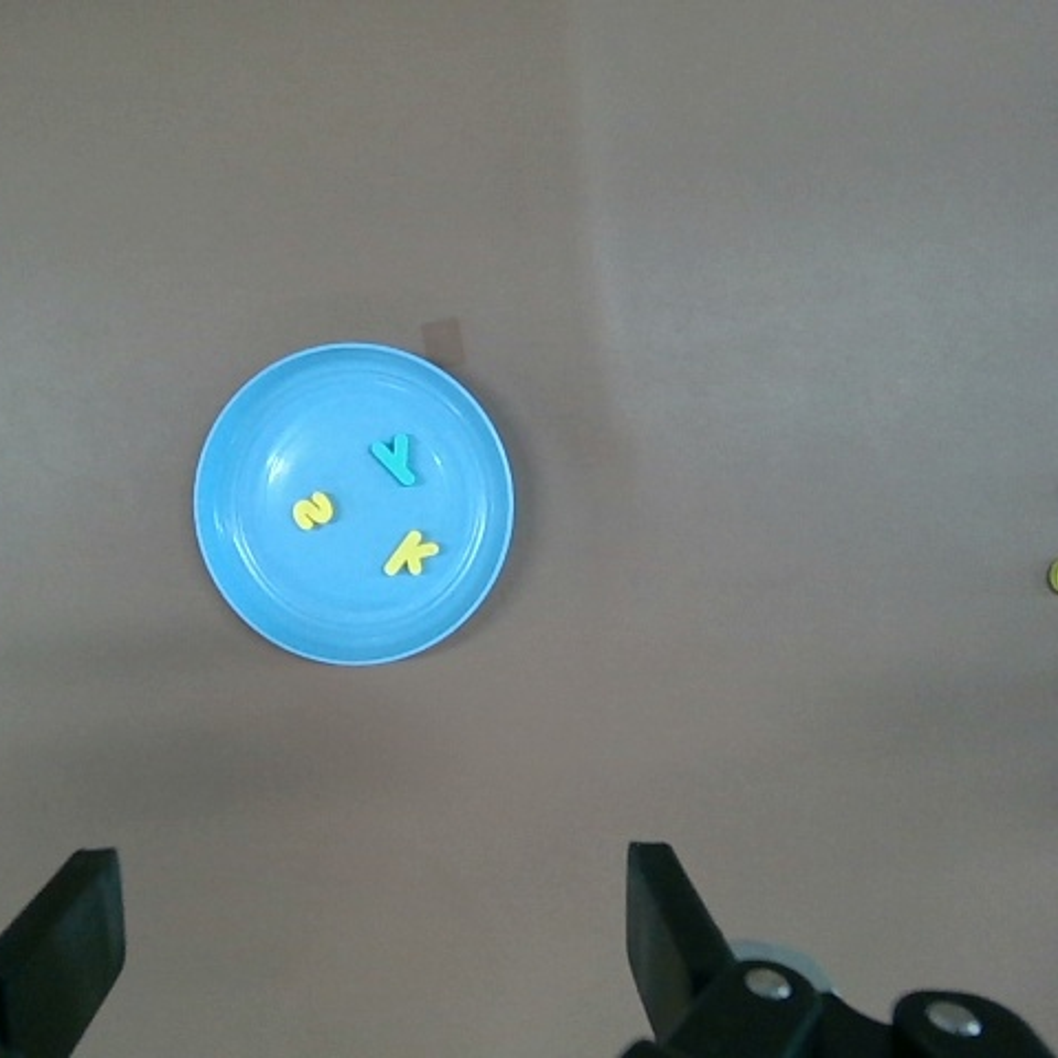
(1) Please check if the blue plate at pixel (364, 428)'s width goes beyond 10 centimeters. (Y/N)
Solution: Y
(2) Range to the blue plate at pixel (364, 428)?
Solution: 54.0 centimeters
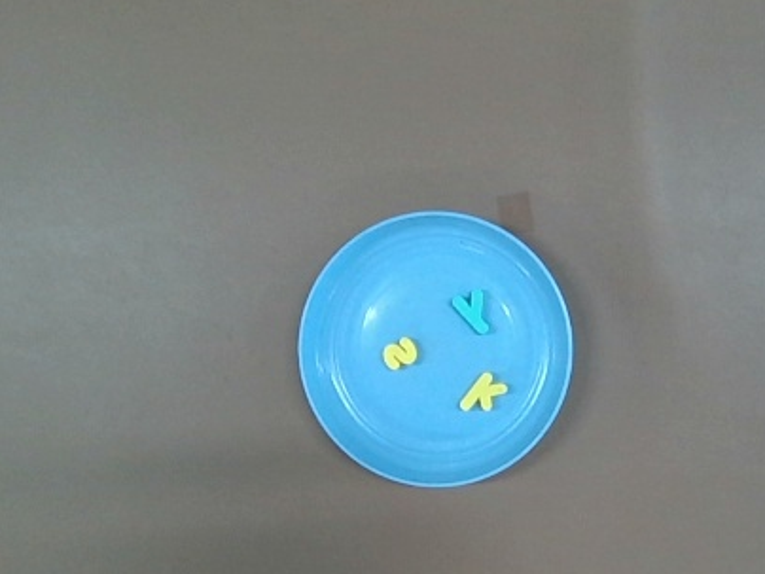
(3) Range to the blue plate at pixel (434, 319)?
Solution: 54.5 centimeters
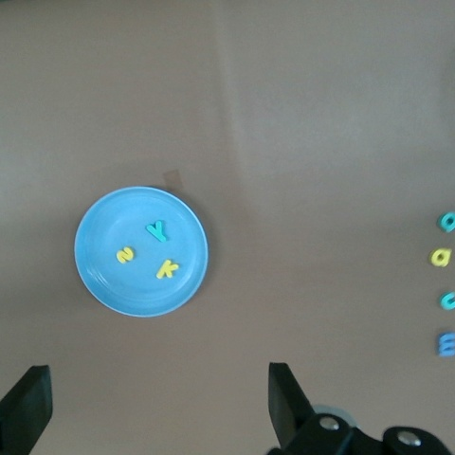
(4) Range to the blue plate at pixel (140, 242)?
Solution: 56.2 centimeters
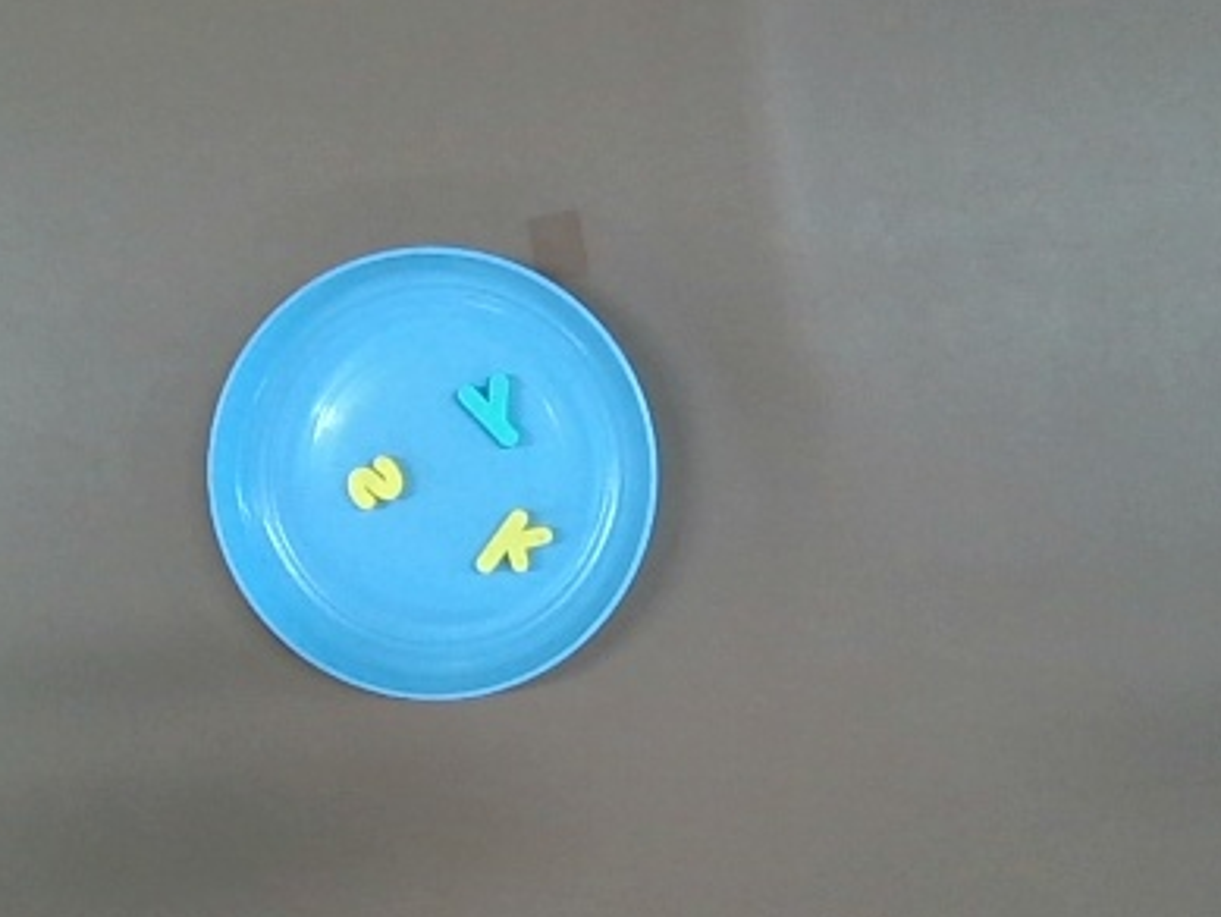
(5) Range to the blue plate at pixel (353, 375)?
Solution: 54.9 centimeters
